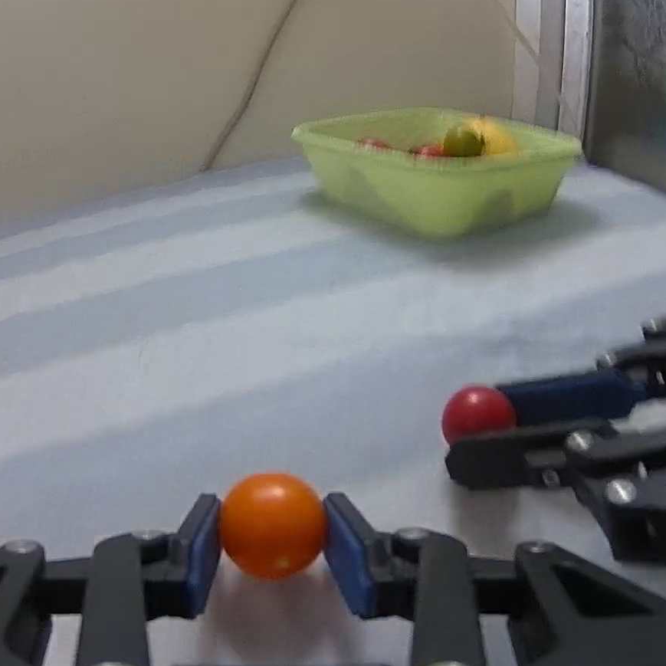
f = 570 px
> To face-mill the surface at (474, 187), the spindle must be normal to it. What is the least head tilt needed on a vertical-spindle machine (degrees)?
69
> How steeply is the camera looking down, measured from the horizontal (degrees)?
32
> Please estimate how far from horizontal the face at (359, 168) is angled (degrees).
69
